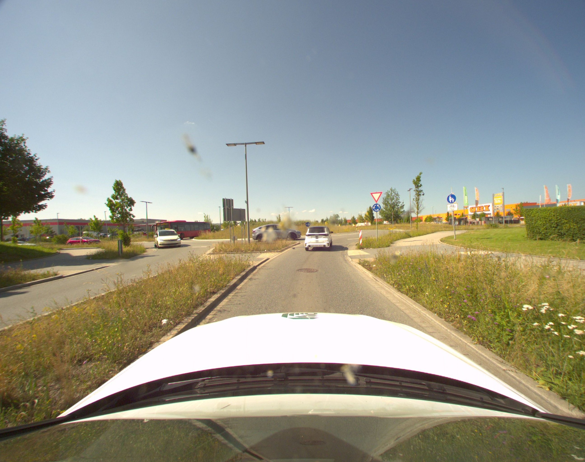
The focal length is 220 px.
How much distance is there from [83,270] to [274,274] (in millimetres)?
9147

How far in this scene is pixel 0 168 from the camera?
11.9 metres

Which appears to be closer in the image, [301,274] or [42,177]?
[301,274]

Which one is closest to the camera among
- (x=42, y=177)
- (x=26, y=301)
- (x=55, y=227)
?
(x=26, y=301)

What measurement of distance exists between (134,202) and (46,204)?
610cm

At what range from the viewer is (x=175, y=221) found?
34339mm

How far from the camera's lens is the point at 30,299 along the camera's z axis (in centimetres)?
560

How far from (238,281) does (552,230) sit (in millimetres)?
14819

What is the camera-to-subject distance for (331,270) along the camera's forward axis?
25.2 ft

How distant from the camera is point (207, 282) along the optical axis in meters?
4.74

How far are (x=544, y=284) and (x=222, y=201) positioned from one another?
1487 centimetres

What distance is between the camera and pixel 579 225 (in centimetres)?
947

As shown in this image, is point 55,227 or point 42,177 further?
point 55,227

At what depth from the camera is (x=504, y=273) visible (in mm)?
3346

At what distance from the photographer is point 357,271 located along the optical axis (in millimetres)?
7353

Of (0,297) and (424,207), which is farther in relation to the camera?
(424,207)

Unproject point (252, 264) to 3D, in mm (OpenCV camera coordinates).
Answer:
(-1676, 1312, 8263)

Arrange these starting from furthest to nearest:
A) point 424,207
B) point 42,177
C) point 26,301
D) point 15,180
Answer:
point 424,207, point 42,177, point 15,180, point 26,301

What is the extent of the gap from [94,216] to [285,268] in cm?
7168

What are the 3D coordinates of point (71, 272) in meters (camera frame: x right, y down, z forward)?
(-9.52, 1.77, 9.25)

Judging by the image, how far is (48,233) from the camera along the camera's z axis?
214 feet

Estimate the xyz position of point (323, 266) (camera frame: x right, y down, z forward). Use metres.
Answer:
(1.06, 1.42, 8.57)

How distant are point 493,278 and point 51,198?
2241 centimetres
